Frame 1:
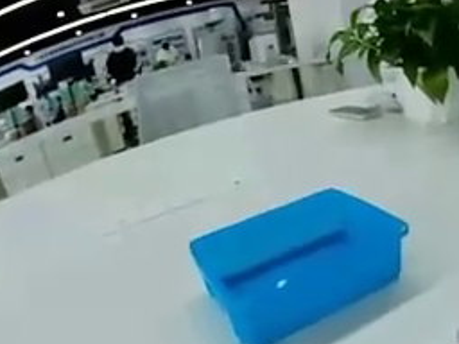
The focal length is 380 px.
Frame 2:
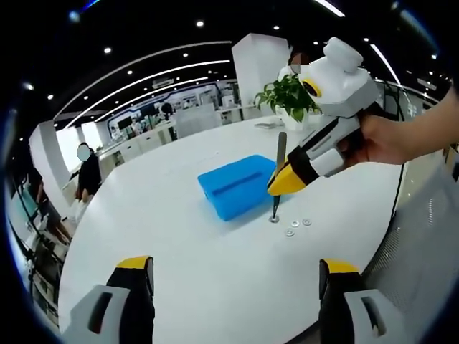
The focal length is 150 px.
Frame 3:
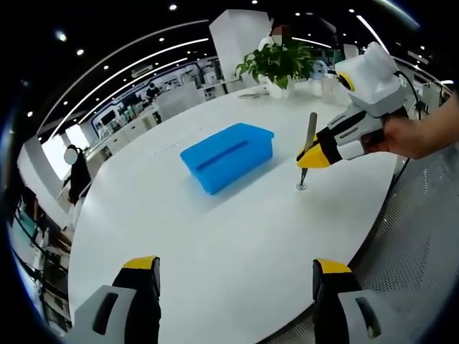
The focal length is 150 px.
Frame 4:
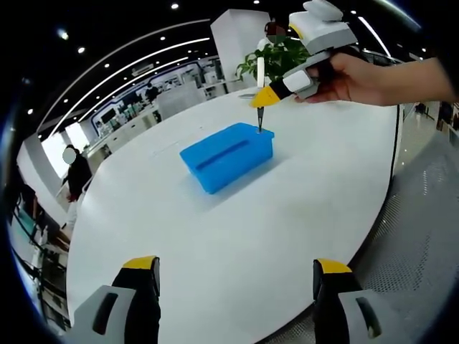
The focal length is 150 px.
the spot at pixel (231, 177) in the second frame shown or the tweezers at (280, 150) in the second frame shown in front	the tweezers at (280, 150) in the second frame shown
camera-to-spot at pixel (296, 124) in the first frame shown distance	3.0 feet
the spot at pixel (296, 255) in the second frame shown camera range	0.7 feet
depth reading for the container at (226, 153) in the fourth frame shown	1.2 feet
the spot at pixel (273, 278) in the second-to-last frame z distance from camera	0.5 feet
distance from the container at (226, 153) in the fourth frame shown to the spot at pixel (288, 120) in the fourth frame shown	0.8 feet
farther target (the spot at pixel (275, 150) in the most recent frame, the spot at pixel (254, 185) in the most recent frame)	the spot at pixel (275, 150) in the most recent frame
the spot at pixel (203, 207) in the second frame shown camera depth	1.1 feet
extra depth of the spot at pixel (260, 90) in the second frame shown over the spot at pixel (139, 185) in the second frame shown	6.9 feet
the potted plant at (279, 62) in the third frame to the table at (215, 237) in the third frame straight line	2.1 feet
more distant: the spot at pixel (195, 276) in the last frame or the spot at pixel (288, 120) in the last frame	the spot at pixel (288, 120) in the last frame
